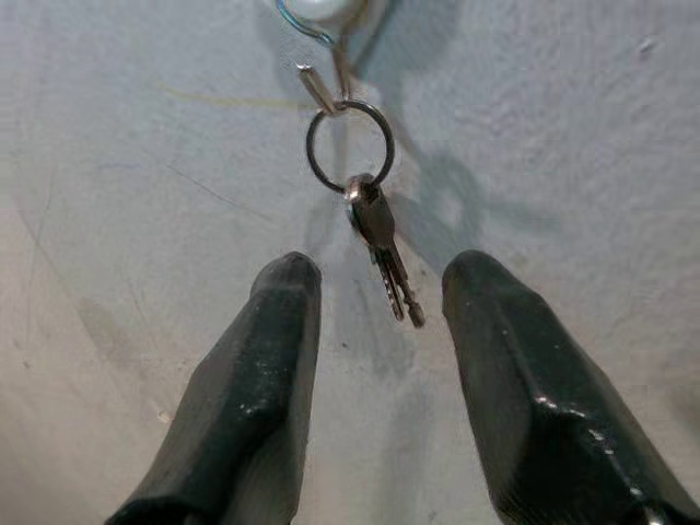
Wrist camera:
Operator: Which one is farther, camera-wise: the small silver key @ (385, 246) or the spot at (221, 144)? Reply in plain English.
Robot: I'd go with the spot at (221, 144).
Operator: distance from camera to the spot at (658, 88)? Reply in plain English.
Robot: I'd estimate 9.1 centimeters.
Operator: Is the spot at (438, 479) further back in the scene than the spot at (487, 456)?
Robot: Yes.
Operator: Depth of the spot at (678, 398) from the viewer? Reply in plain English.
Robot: 11.5 centimeters, roughly.
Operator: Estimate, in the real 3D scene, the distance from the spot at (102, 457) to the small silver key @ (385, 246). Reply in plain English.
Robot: 45.1 centimeters or so.
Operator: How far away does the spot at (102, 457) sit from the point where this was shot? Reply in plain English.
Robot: Depth: 44.4 centimeters.
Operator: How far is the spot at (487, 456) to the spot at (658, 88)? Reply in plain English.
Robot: 8.2 centimeters
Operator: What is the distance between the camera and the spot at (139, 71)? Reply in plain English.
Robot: The spot at (139, 71) sits about 17.6 centimeters away.
